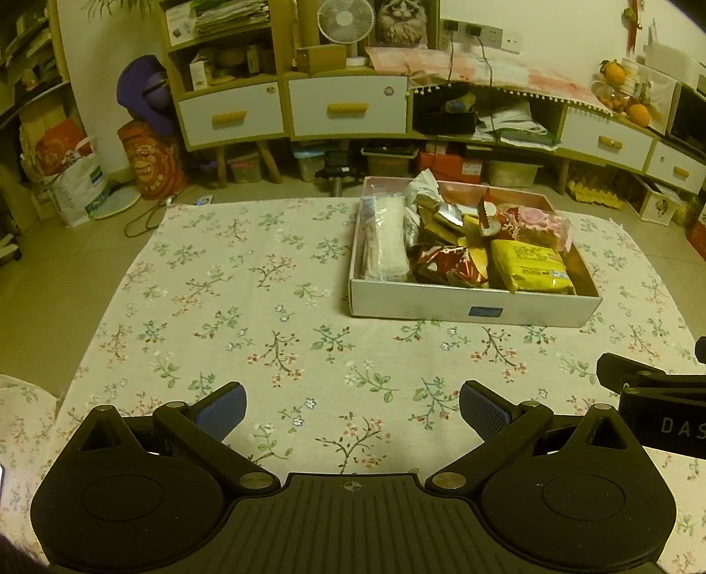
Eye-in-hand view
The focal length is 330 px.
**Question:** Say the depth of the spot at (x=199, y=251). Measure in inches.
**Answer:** That's 15 in.

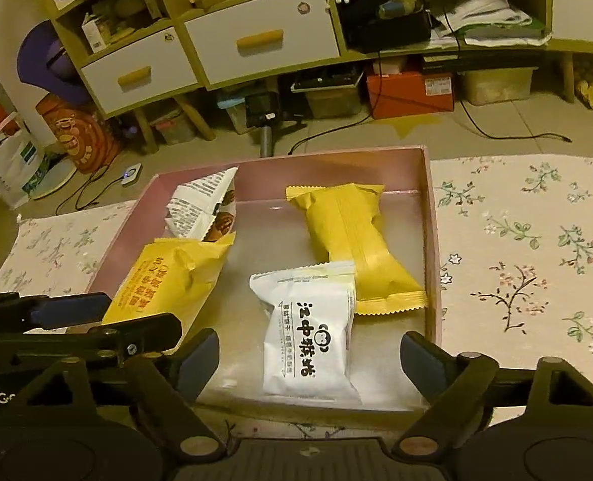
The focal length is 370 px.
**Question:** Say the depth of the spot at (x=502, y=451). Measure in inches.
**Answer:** That's 2 in.

